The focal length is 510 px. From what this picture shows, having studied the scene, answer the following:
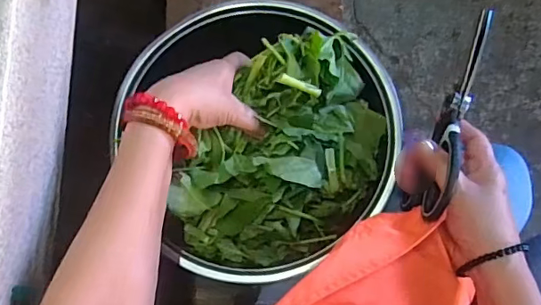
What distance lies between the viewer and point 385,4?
110.7cm

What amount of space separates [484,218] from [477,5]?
0.797 metres

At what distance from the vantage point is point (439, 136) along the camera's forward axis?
473 mm

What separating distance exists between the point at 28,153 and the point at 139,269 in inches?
4.79

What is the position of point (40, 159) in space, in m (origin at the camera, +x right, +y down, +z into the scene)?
(-0.183, 0.005, 0.406)

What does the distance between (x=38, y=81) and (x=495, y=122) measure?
0.888 m

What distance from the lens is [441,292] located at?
0.448m

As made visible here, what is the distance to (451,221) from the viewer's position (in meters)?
0.440

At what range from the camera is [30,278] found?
388mm

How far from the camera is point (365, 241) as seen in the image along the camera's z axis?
0.435 m

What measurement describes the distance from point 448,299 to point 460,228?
0.067 m

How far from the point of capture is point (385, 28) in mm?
1092

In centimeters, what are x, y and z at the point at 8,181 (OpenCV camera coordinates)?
(-18.4, 2.0, 35.8)

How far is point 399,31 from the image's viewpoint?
3.556 ft

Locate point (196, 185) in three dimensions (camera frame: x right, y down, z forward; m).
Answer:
(-0.071, 0.032, 0.485)

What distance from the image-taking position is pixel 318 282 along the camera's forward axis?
416 millimetres

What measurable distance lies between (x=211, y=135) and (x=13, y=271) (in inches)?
8.26
